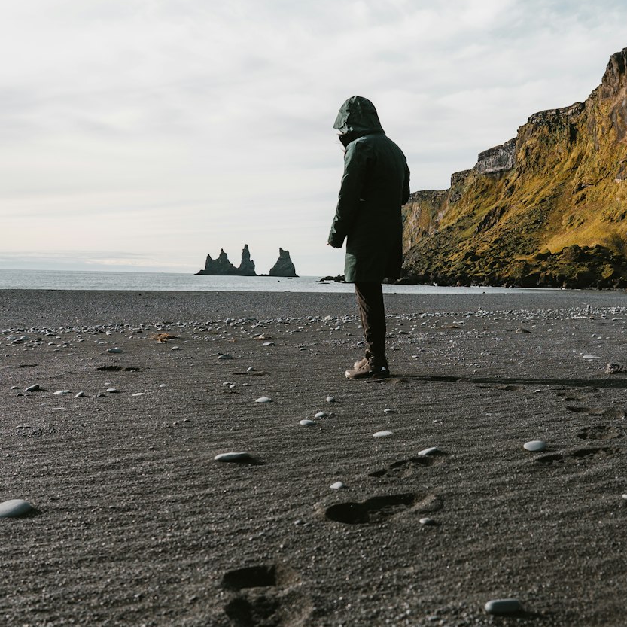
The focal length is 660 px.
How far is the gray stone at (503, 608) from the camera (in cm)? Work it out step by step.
Endpoints: (484, 609), (522, 606)
Physical size: about 12.0 cm
Size in the image = sqrt((522 - 484)^2 + (609 - 606)^2) = 38 px
Distance from the camera = focal length * physical size / size in the image = 660 * 12.0 / 38 = 208.4 cm
